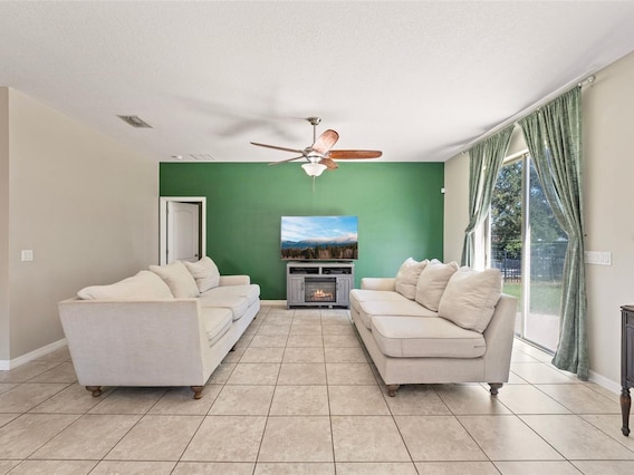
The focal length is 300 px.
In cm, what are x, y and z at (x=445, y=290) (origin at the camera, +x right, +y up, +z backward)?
(123, -51, -290)

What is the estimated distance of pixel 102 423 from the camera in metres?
2.05

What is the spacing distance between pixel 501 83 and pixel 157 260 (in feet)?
19.1

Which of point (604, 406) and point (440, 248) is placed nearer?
point (604, 406)

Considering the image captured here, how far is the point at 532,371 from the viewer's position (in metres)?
2.89

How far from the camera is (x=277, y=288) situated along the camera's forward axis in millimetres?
5702

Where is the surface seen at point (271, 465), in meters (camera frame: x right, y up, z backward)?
(-0.25, -1.26, -1.66)

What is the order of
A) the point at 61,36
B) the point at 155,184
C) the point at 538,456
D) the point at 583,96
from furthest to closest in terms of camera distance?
the point at 155,184
the point at 583,96
the point at 61,36
the point at 538,456

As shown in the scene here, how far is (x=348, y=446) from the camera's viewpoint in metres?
1.82

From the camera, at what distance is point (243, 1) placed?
1.80 m

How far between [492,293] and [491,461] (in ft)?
3.89

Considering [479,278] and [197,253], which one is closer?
[479,278]

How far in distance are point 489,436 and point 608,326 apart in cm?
154

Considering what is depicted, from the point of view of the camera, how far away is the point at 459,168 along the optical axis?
5147 mm

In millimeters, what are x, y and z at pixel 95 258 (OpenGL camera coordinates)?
(-2979, -278, -4007)

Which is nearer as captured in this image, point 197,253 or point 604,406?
point 604,406

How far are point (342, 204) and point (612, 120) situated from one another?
376 cm

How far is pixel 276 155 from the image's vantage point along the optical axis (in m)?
5.16

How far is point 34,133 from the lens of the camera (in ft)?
10.3

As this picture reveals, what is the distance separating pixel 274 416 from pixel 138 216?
4304 mm

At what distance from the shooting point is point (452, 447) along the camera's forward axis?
1823 millimetres

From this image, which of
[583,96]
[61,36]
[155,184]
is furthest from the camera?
[155,184]

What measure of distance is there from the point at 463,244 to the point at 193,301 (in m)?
4.21
